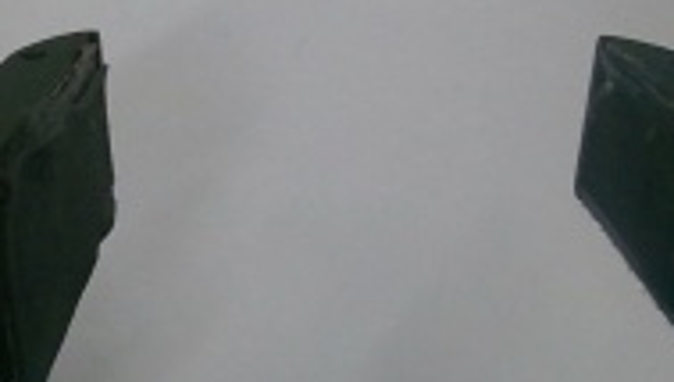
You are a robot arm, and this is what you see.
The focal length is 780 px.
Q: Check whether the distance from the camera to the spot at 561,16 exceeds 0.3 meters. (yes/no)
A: no
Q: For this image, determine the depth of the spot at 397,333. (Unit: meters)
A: 0.180 meters
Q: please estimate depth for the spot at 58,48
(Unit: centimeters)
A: 9.6 centimeters
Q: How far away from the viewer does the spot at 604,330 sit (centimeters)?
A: 20.9 centimeters
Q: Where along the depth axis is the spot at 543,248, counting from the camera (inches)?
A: 8.2 inches
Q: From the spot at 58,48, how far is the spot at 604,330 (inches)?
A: 6.4 inches
